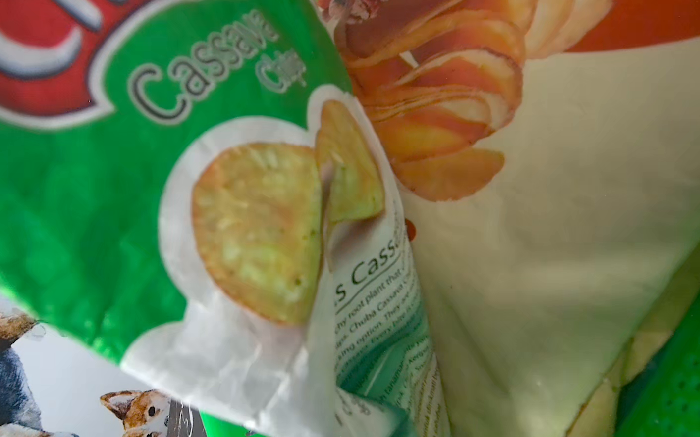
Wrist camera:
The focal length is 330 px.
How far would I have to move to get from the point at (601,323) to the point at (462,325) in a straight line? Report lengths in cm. ~4.7 cm
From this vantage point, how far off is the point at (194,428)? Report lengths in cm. Somewhere near 44.6 cm.
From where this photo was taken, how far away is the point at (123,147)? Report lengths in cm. About 5.9 cm.
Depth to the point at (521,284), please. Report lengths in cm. Its depth is about 14.1 cm.
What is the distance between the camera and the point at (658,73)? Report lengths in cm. Somewhere near 12.5 cm.
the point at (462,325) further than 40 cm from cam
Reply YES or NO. NO
